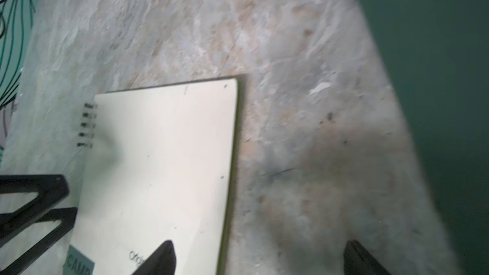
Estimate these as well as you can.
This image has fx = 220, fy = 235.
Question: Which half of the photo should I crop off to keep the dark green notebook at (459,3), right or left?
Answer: left

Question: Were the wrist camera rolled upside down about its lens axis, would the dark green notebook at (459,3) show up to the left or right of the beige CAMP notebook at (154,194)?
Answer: left

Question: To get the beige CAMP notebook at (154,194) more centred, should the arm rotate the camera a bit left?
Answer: yes

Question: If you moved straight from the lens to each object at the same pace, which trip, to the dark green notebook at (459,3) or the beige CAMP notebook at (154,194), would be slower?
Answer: the beige CAMP notebook

